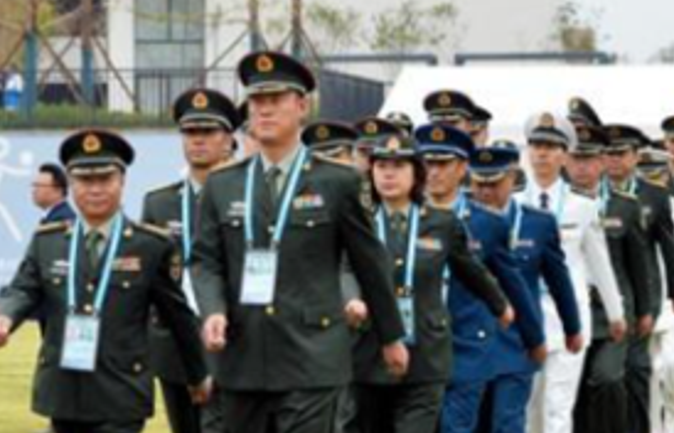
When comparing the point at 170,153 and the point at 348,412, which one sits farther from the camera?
the point at 170,153

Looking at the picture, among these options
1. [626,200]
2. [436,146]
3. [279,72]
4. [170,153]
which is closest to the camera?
[279,72]

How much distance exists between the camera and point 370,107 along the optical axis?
43.0 meters

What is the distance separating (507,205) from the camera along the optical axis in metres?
13.4

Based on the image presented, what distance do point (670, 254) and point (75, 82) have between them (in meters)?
33.7

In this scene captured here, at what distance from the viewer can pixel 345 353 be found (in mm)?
10218

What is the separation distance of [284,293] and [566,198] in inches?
187

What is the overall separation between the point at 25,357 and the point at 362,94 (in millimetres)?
15701

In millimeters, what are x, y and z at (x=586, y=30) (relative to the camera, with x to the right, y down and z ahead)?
(6395, -4755, 66460)

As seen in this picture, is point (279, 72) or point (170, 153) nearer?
point (279, 72)

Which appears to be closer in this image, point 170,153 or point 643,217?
point 643,217

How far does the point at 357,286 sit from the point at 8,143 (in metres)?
27.6

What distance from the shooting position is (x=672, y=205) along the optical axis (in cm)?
1778

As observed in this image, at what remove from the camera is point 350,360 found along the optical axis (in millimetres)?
10397

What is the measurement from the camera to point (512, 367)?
12897 mm

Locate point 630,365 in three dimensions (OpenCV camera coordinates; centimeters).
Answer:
(189, 95, 1660)

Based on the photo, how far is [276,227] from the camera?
10.2 metres

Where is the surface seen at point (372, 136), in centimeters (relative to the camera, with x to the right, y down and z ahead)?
(18, -40, 1305)

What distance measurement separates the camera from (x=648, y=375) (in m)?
16.8

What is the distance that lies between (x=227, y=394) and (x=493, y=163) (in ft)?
10.4

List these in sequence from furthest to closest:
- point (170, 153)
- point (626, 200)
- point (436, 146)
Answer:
1. point (170, 153)
2. point (626, 200)
3. point (436, 146)

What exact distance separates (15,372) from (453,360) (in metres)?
13.8

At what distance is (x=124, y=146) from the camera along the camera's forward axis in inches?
419
